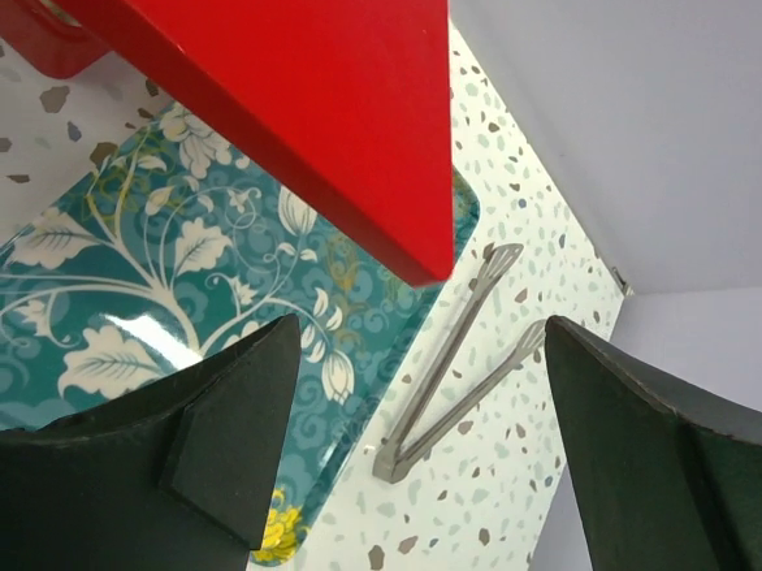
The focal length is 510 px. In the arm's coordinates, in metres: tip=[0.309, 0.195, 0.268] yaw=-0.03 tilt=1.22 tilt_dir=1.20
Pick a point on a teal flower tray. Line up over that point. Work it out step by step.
Teal flower tray: at (177, 249)
Spot straight below the gripper: (166, 355)
Gap right in the picture ≈ 0.000 m
Gap up in the picture ≈ 0.072 m
Picture right, in the arm's axes = (cos(yaw), sin(yaw)) = (cos(-0.03), sin(-0.03)) = (1.000, -0.030)
Picture up, in the arm's axes = (-sin(yaw), cos(yaw)) = (0.030, 1.000)
Move = gap right * picture right + gap up * picture up = 0.000 * (1.000, -0.030) + 0.072 * (0.030, 1.000) = (0.002, 0.072) m
Target = tip + move = (0.309, 0.195) + (0.002, 0.072) = (0.311, 0.267) m
Length of the move = sqrt(0.002^2 + 0.072^2) = 0.072 m
Lined up to begin with (within 0.02 m)? 0.072 >= 0.02, so no
